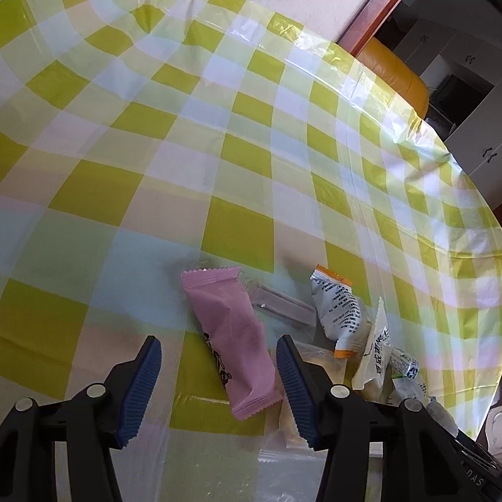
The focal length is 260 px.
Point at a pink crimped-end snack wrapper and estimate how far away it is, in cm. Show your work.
Pixel: (234, 345)
Edge pixels: (210, 347), (263, 326)
Size in the image = sqrt((263 - 210)^2 + (347 - 326)^2) = 57 px
Actual size: about 3.1 cm
Distance from the camera = focal length * actual size / size in the image = 260 * 3.1 / 57 = 14.1 cm
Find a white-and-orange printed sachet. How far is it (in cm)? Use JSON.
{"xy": [338, 315], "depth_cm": 15.7}
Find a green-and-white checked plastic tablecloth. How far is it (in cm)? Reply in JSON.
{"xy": [135, 176], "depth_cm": 18.3}
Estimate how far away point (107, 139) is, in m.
0.190
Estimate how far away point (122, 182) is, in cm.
17.5
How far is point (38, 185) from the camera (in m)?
0.148
